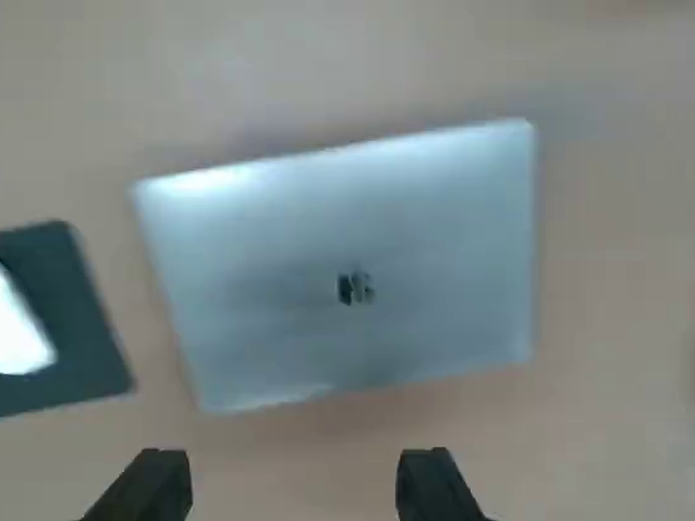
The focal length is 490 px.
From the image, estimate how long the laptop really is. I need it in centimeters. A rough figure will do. 31 cm
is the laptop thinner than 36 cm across Yes
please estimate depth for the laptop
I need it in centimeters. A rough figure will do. 40 cm
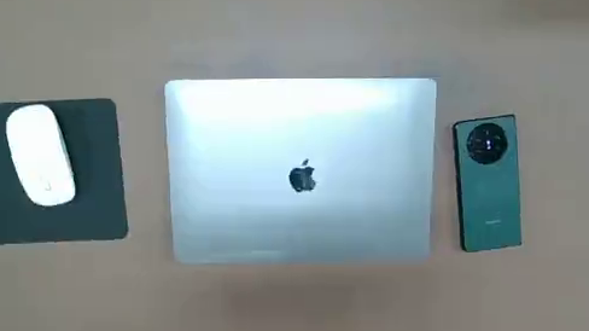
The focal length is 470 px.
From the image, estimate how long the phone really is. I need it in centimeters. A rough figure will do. 15 cm
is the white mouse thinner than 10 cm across Yes
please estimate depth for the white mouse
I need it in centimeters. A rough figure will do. 51 cm
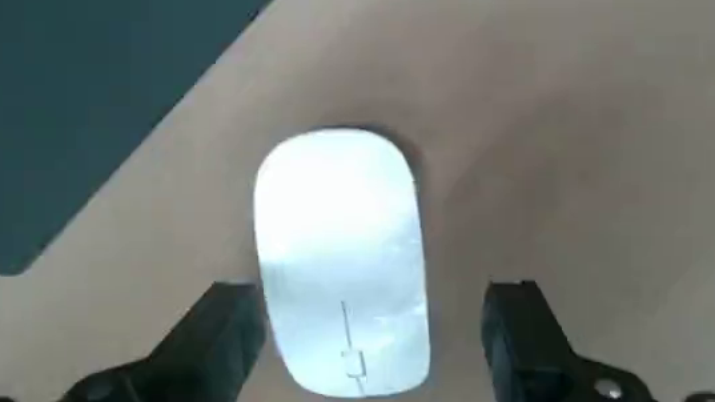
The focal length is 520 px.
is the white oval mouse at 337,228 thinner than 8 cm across Yes
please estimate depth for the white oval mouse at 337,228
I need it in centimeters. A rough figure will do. 18 cm
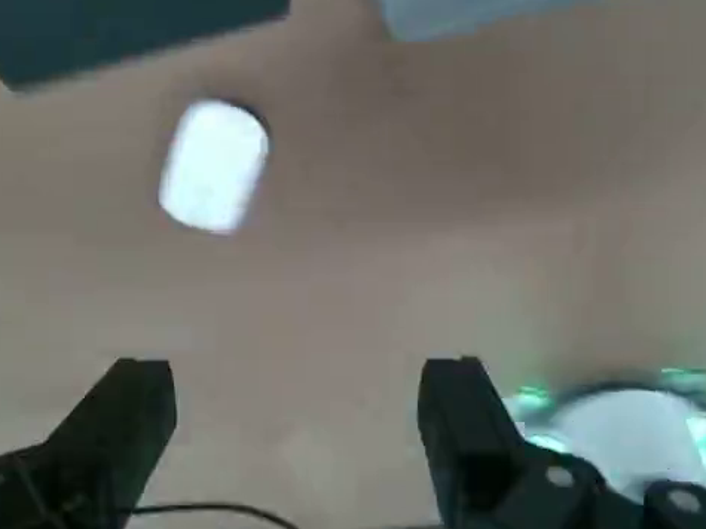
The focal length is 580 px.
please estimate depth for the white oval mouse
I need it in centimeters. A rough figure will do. 40 cm
